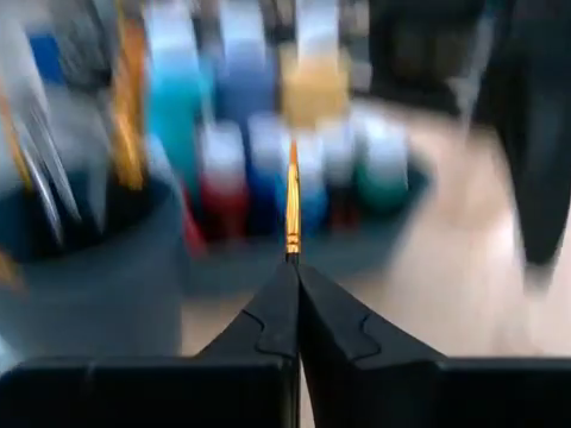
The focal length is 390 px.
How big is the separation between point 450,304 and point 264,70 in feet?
0.66

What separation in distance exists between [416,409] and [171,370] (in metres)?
0.03

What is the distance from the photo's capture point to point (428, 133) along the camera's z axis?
504 millimetres

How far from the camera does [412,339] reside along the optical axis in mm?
65

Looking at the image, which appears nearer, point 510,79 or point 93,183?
point 510,79

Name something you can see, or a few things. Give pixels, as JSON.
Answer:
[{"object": "cup", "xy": [73, 274]}, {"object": "brush", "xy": [293, 203]}]

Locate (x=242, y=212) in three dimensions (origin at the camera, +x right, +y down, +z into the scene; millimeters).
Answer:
(-30, -1, 260)

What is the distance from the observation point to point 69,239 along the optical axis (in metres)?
0.18

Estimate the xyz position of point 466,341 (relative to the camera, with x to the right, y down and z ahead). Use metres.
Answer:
(0.113, 0.080, 0.246)

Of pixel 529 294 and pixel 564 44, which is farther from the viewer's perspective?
pixel 529 294

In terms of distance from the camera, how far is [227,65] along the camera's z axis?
0.800 ft

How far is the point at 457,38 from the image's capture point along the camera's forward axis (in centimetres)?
15.7

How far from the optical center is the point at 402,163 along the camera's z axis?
0.26 m

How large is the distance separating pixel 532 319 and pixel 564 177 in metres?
0.18

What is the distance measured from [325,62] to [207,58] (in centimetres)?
7.6

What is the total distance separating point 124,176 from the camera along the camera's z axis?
17.6cm

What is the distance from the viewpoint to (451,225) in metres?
0.35

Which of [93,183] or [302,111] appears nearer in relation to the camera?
[93,183]
